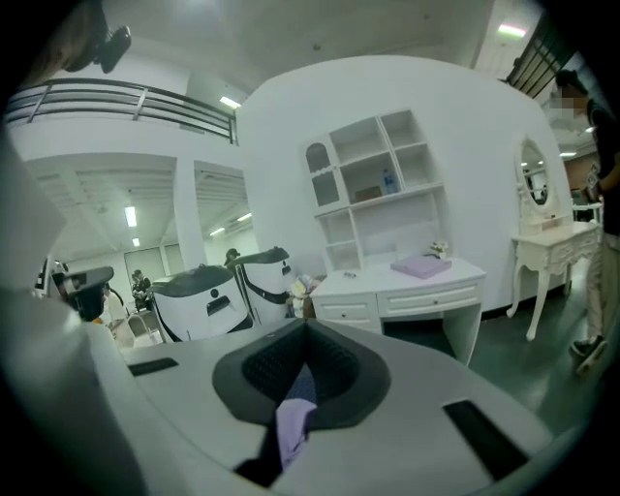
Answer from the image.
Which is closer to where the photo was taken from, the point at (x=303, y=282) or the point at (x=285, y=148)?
Measured from the camera, the closer of the point at (x=303, y=282) and the point at (x=285, y=148) is the point at (x=303, y=282).
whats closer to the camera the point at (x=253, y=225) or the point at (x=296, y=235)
In this photo, of the point at (x=253, y=225) and the point at (x=296, y=235), the one closer to the camera is the point at (x=296, y=235).
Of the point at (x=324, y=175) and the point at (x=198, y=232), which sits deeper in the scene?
Between the point at (x=324, y=175) and the point at (x=198, y=232), the greater distance from the camera belongs to the point at (x=198, y=232).
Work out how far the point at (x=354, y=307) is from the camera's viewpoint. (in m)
The camera sees the point at (x=354, y=307) at a depth of 0.79 metres.
